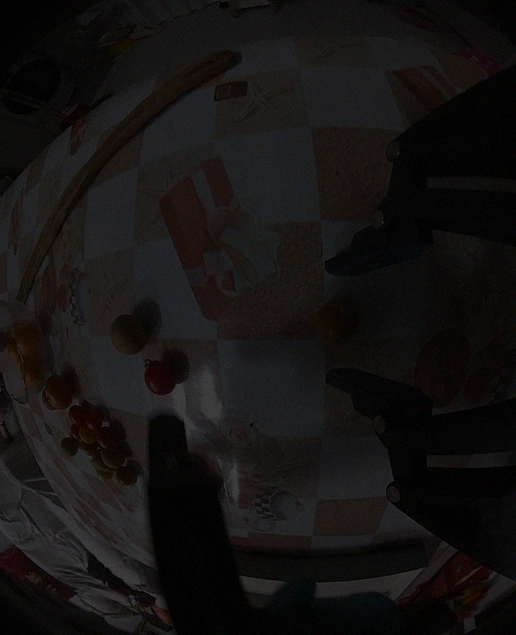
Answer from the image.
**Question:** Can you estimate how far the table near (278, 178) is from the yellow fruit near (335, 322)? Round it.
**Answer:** 3 inches

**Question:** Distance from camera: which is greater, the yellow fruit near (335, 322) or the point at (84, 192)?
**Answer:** the point at (84, 192)

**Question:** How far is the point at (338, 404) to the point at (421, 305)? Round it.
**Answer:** 3 inches

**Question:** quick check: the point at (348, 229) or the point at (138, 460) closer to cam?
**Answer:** the point at (348, 229)

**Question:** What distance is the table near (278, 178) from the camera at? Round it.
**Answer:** 5 inches

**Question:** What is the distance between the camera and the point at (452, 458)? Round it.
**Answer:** 5 inches

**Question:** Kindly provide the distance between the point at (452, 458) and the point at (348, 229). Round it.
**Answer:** 7 inches

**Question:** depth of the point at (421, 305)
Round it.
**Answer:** 5 inches

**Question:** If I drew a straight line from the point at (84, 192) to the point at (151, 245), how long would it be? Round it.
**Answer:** 4 inches

